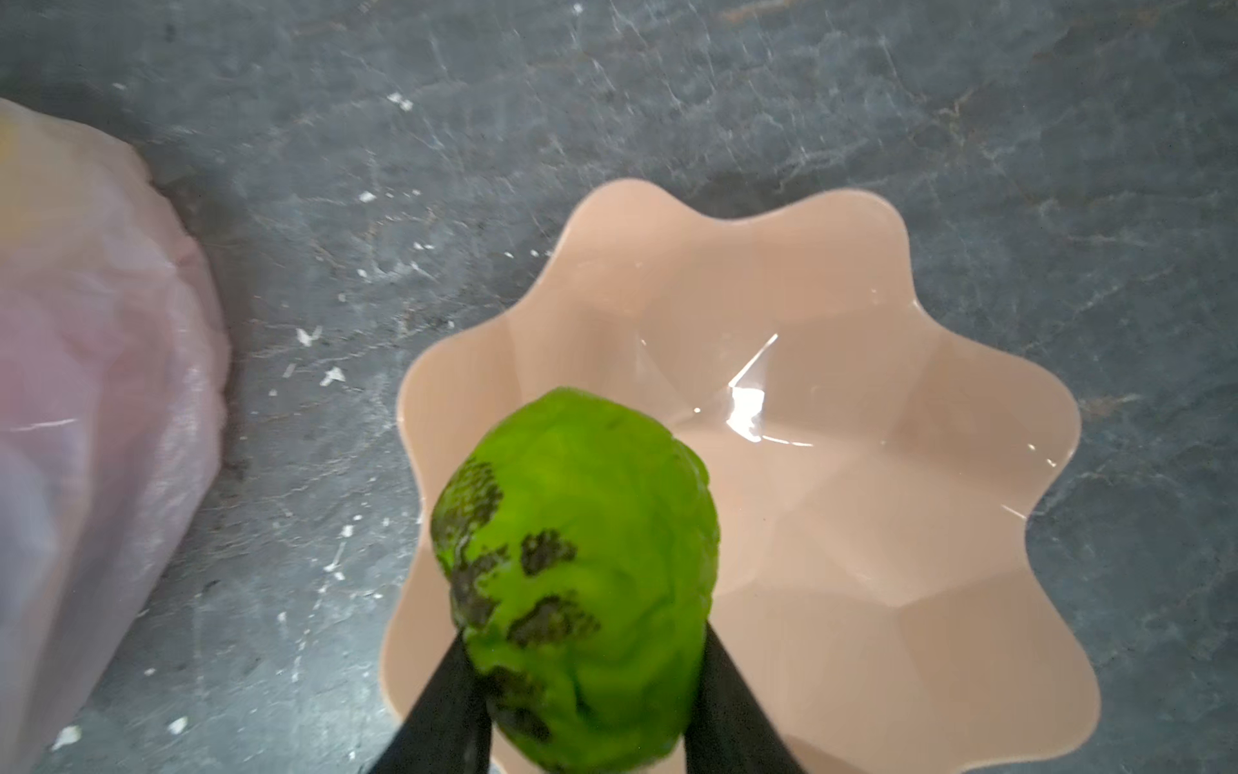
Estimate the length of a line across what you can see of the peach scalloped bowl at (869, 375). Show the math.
Real span ≈ 22.8 cm
Edge pixels: (535, 283), (1074, 634)
Span in pixels = √((1074 − 535)² + (634 − 283)²) = 643 px
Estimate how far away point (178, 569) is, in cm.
21.3
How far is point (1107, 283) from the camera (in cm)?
23.0
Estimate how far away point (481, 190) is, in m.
0.232
